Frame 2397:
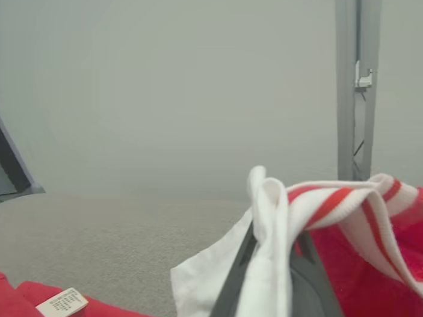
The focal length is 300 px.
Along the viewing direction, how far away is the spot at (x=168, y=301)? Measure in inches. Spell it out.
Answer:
Eleven inches
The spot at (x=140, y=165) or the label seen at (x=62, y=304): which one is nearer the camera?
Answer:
The label seen at (x=62, y=304)
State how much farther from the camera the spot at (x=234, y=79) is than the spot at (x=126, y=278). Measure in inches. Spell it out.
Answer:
Thirteen inches
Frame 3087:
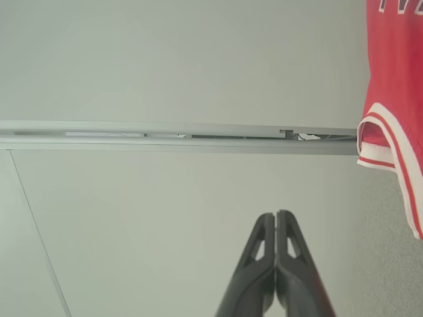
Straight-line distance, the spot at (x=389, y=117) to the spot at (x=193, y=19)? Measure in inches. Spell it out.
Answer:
Twenty-four inches
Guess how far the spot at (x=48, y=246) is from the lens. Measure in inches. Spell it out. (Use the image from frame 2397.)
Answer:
Seventeen inches
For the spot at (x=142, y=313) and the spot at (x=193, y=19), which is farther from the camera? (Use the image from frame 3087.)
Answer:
The spot at (x=142, y=313)
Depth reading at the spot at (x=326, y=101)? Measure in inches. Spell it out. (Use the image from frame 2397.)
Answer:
Twenty-three inches
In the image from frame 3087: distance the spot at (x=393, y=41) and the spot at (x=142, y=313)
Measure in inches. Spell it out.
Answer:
Forty-three inches
